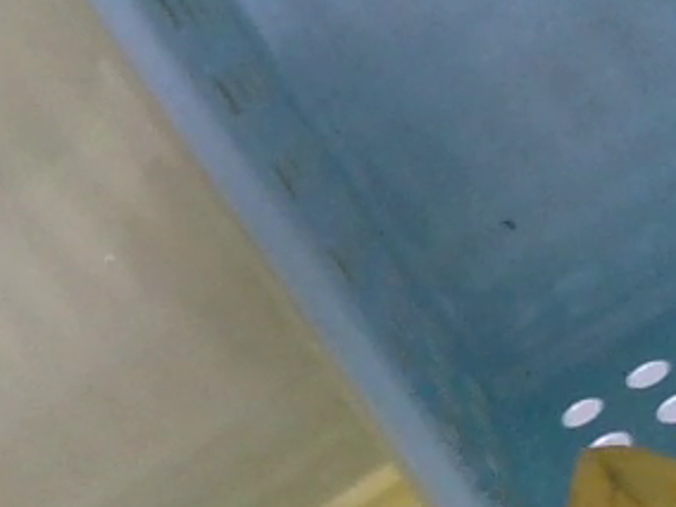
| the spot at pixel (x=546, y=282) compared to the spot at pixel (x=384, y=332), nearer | the spot at pixel (x=384, y=332) |
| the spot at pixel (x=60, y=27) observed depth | 19.6 cm |
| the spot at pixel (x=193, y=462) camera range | 21.8 cm |
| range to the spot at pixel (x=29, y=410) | 21.4 cm |
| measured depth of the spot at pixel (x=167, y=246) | 20.7 cm |
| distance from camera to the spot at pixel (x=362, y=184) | 20.5 cm |
